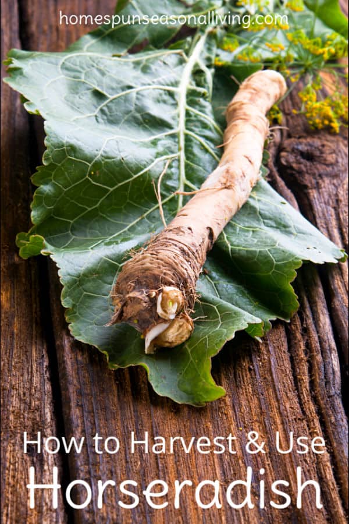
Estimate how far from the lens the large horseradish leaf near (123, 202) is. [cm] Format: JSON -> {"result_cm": 49.9}
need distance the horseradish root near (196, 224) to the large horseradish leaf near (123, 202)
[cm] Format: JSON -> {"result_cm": 5.5}
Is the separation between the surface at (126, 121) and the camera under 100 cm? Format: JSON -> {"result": true}
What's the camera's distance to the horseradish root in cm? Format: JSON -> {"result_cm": 46.6}
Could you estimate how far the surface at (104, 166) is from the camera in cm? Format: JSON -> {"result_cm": 49.3}
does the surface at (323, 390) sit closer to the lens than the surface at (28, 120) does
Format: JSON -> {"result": true}
